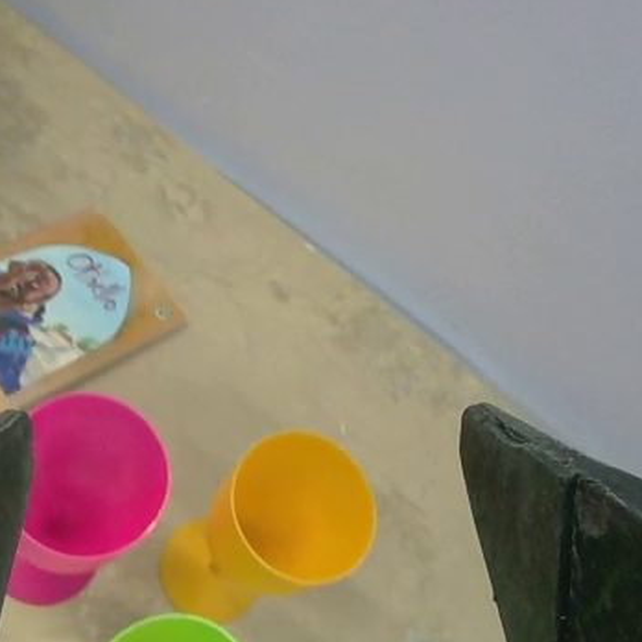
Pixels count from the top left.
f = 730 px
Looking from the camera, where would a wedge on the pink plastic goblet stop it from drifting sideways into the book, right or left?
left
Is pulling the book to the left in the photo a way to move it away from the pink plastic goblet?
yes
